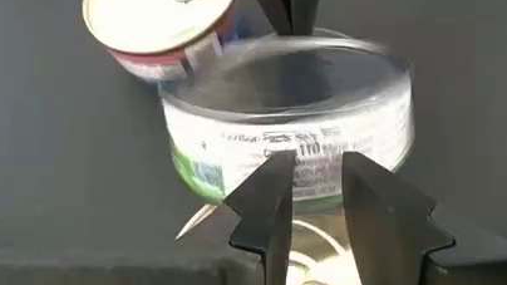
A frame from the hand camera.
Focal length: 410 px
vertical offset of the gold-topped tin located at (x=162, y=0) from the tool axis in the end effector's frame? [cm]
Looks like 3.4 cm up.
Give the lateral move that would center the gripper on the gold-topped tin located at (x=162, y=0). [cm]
Roughly 7.3 cm to the left.
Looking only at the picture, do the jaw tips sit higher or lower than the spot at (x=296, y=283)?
In the picture, the jaw tips appear higher than the spot at (x=296, y=283).
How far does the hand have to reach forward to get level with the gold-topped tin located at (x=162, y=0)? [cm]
12.9 cm from the fingertips.
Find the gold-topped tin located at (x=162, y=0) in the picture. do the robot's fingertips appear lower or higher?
In the picture, the robot's fingertips appear lower than the gold-topped tin located at (x=162, y=0).
